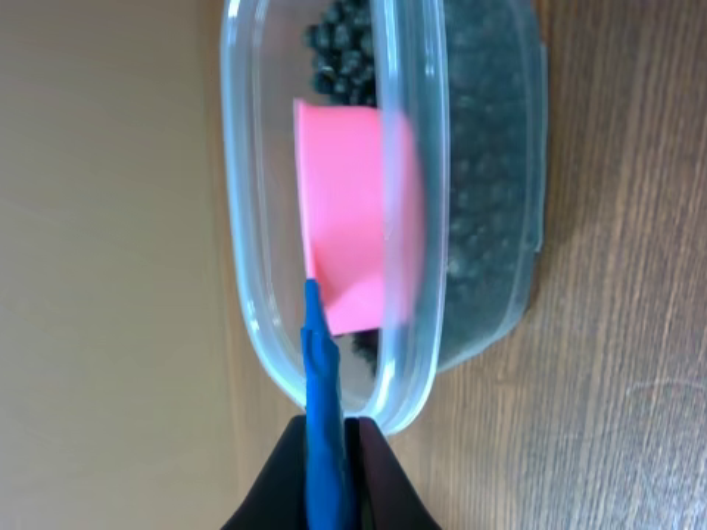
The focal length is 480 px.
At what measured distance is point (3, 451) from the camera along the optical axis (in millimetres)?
418

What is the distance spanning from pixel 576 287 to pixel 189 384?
0.442 m

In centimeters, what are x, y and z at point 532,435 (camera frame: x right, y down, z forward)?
(6.7, 6.3, 18.0)

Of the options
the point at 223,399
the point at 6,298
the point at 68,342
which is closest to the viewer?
the point at 6,298

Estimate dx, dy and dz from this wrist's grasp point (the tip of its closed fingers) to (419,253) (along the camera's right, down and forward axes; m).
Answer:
(0.019, -0.037, 0.017)

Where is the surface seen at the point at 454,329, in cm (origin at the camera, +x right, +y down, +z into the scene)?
(3.0, 1.9, 14.5)

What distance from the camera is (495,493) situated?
0.658 ft

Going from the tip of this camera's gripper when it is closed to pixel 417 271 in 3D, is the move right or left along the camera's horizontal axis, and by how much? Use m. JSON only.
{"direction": "right", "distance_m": 0.019}

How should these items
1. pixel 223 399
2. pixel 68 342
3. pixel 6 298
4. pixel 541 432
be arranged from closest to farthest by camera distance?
1. pixel 541 432
2. pixel 6 298
3. pixel 68 342
4. pixel 223 399

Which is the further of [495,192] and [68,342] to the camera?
[68,342]

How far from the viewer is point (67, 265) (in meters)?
0.425

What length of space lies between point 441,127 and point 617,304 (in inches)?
3.29

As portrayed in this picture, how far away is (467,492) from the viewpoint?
21.6 cm

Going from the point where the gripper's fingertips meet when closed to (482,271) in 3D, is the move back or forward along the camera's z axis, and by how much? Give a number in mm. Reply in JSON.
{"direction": "forward", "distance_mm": 51}

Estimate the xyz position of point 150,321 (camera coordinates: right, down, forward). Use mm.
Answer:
(-204, 57, 472)

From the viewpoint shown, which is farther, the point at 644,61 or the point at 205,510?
the point at 205,510

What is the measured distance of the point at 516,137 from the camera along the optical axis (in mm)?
145

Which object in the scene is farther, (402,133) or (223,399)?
(223,399)

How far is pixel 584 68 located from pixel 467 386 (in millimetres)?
129

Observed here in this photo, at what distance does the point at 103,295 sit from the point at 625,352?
1.439ft

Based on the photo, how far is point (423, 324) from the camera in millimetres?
117

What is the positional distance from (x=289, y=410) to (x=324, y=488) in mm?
336

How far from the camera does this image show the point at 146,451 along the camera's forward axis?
0.489 meters

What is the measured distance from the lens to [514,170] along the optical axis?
146mm

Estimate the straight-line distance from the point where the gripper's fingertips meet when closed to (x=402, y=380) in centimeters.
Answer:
3.2

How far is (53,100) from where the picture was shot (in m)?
0.400

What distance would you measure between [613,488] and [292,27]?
0.655 feet
